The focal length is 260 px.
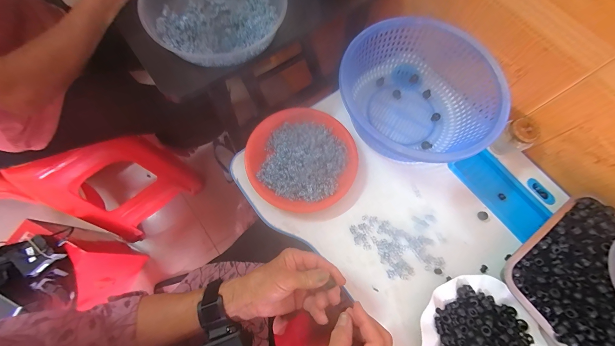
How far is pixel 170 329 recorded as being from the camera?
34.7 cm

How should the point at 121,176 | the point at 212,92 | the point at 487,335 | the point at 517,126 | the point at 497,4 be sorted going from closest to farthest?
the point at 487,335, the point at 497,4, the point at 517,126, the point at 212,92, the point at 121,176

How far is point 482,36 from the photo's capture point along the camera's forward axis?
470 mm

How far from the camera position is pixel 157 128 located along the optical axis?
62.0cm

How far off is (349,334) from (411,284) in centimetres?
17.2

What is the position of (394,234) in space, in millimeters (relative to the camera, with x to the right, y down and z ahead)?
(149, 105, 454)

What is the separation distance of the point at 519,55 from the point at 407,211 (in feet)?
1.04

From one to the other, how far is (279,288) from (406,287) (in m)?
0.22

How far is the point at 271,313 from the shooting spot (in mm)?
349

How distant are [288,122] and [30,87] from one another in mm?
382

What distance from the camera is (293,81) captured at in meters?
0.68

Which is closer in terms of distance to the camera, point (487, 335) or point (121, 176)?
point (487, 335)

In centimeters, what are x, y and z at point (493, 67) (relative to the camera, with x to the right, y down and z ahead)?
(32.7, -18.6, 46.5)

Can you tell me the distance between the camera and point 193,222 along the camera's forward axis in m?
1.07

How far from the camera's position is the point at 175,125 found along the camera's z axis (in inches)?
24.62

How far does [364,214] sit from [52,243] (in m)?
0.76

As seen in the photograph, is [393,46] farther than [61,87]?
Yes

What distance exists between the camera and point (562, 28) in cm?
37.5

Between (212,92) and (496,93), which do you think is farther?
(212,92)

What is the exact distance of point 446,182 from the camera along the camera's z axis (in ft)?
1.61

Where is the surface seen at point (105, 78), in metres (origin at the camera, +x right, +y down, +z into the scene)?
(-0.388, -0.181, 0.509)

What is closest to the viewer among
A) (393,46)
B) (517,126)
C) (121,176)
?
(517,126)

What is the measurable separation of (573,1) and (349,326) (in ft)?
1.67
